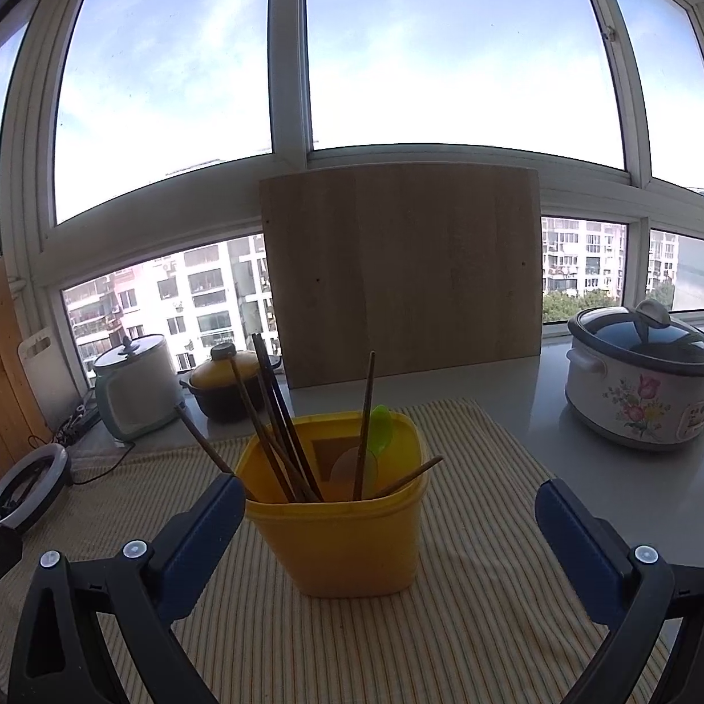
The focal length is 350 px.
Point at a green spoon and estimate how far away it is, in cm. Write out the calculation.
Position in the image: (379, 419)
Opposite edges: (378, 456), (382, 405)
Span in pixels = √((382 − 378)² + (456 − 405)²) = 51 px
Real span ≈ 4.5 cm
Depth = focal length × real span ÷ span in pixels = 350 × 4.5 ÷ 51 = 30.9 cm
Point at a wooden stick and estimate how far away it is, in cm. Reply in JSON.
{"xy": [405, 480], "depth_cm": 22.7}
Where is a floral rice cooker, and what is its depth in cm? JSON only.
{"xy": [642, 372], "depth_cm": 35.2}
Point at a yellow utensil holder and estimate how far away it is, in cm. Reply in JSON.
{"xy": [338, 550], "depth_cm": 22.9}
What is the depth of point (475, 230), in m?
0.630
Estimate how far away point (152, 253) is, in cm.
58.8
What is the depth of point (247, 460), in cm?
26.1
